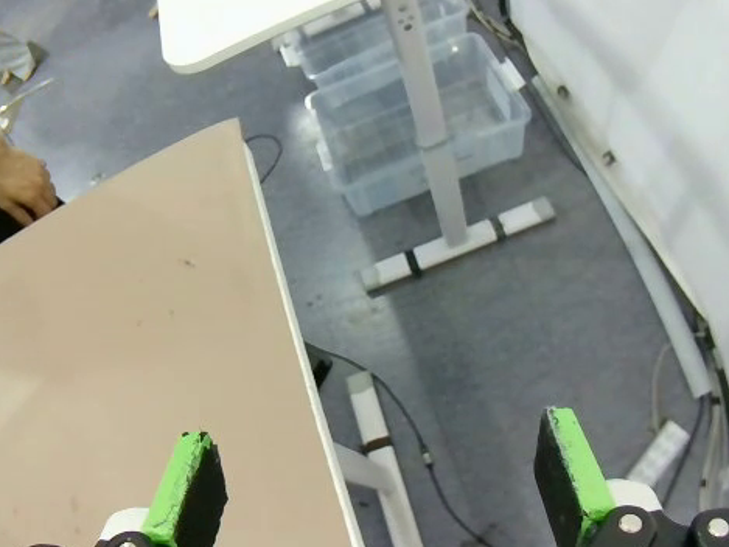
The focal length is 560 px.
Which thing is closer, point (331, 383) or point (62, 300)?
point (62, 300)

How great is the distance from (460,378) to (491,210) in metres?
0.476

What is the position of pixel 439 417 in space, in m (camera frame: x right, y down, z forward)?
(0.178, 0.341, 1.305)

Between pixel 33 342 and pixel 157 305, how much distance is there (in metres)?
0.147

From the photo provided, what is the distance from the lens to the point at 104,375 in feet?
1.394

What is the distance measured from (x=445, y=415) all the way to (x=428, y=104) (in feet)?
2.398

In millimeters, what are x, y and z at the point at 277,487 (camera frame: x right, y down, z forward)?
(-56, 140, 348)

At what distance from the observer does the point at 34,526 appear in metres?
0.378

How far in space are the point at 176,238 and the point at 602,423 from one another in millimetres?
1084

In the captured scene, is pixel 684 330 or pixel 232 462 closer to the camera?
pixel 232 462

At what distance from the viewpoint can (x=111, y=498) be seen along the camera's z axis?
374 millimetres

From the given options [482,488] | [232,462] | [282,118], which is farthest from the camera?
[282,118]

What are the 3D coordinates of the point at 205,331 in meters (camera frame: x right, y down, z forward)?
(-0.121, 0.044, 0.417)

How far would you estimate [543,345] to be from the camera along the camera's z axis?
1.313m

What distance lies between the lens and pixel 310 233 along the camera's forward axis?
162.1 centimetres

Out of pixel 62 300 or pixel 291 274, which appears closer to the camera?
pixel 62 300

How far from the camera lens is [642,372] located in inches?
48.05

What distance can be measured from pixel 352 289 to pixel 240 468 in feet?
3.792

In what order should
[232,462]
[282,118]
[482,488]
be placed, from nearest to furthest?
[232,462], [482,488], [282,118]

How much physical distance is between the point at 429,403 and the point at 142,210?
0.978m

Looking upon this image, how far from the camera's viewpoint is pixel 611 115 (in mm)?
1336

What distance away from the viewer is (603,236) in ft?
4.601

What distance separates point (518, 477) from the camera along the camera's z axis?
1.195m
